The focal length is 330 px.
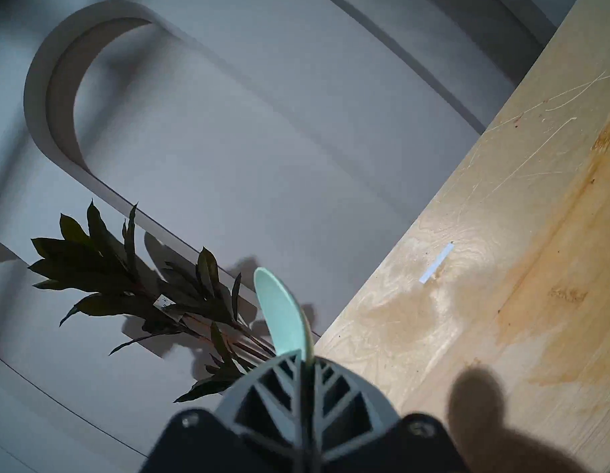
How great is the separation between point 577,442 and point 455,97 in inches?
73.79

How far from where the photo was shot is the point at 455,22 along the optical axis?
63.04 inches

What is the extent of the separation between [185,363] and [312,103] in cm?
134.4

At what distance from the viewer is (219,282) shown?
1452 mm

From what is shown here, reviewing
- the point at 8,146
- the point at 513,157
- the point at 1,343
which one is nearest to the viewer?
the point at 513,157

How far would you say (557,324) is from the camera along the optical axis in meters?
0.133

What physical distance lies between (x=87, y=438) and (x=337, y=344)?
2.088 metres

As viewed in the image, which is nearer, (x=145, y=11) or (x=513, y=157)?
(x=513, y=157)

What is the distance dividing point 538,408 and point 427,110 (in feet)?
5.175

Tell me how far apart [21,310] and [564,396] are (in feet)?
7.489

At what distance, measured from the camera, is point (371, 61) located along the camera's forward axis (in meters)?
1.423

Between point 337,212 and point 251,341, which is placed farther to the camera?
point 337,212

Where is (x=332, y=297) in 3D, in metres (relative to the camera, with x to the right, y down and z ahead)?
(0.146, 0.322, 1.735)

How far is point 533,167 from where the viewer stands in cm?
25.1

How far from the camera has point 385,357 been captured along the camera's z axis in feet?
0.853

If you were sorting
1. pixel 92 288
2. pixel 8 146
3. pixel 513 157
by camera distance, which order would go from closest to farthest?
pixel 513 157 → pixel 92 288 → pixel 8 146

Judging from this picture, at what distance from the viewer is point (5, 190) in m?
1.343

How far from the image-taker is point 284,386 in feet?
0.299

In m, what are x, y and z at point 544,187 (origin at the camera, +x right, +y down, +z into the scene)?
(0.177, -0.039, 0.225)

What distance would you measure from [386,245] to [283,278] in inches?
22.45

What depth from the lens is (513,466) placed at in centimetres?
10.7

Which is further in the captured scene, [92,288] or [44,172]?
[44,172]

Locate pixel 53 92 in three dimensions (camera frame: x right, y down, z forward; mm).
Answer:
(-1270, -752, 1487)
